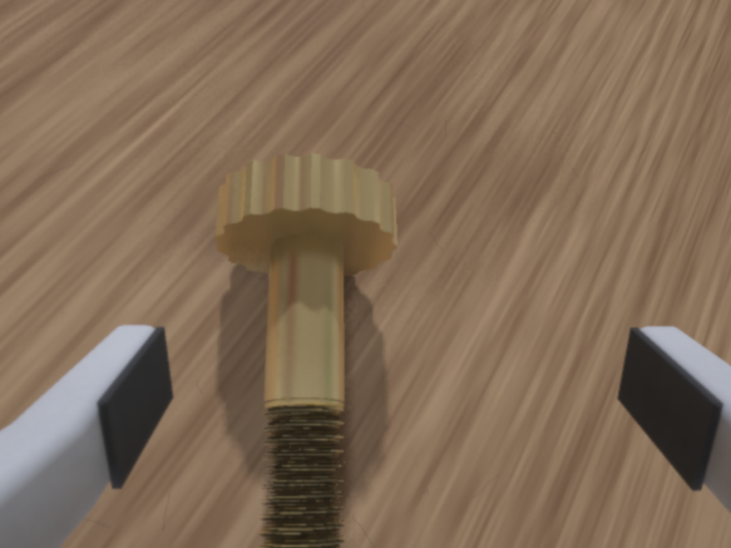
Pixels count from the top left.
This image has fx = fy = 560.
### Which one is closer up, point (641, 538) or the bolt at pixel (305, 331)?
a. point (641, 538) b. the bolt at pixel (305, 331)
b.

### how far away is point (601, 186) from the camera in this shot
a. 1 in b. 5 in c. 9 in d. 2 in
c.

### Tell me how far into the scene point (55, 227) sits, measured from the camera.
a. 6 in b. 9 in
a.

### Let me know whether point (201, 332) is farther from the camera than 3 in.
a. Yes b. No
a.

### Measure how far the bolt at pixel (305, 331) and point (601, 186) are from each other.
a. 29 in b. 10 in c. 6 in d. 17 in
c.

### what depth is point (445, 478) at
a. 21 in b. 12 in c. 6 in d. 4 in
c.

